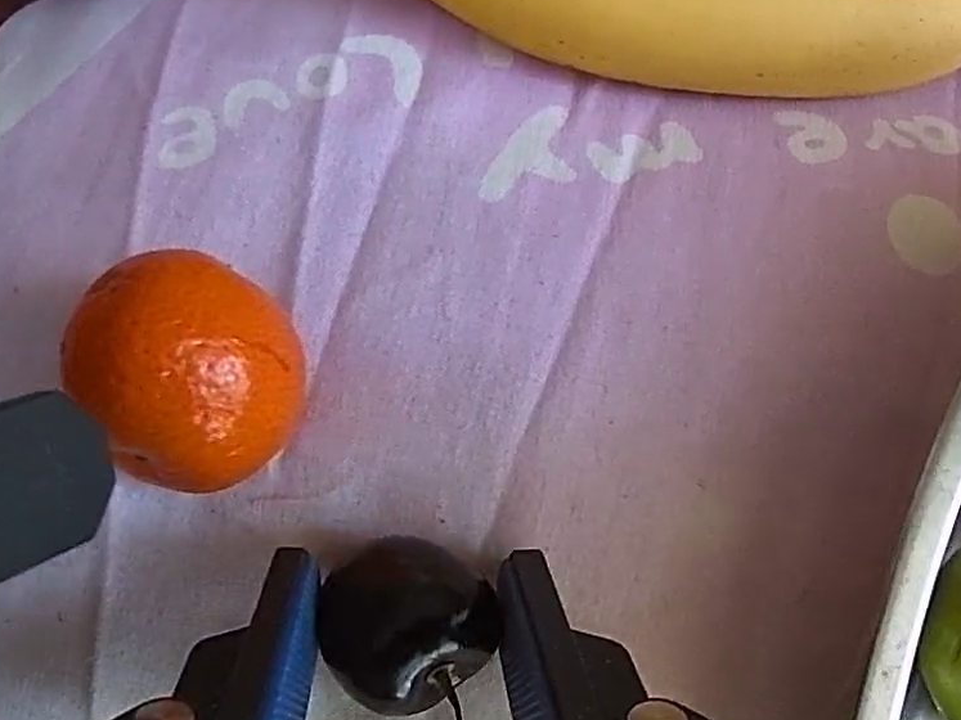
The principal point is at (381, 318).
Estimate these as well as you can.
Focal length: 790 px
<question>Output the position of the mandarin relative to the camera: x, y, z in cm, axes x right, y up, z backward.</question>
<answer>(-3.0, -0.1, -10.8)</answer>
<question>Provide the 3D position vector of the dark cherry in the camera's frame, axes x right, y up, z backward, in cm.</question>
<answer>(0.2, -3.9, -10.7)</answer>
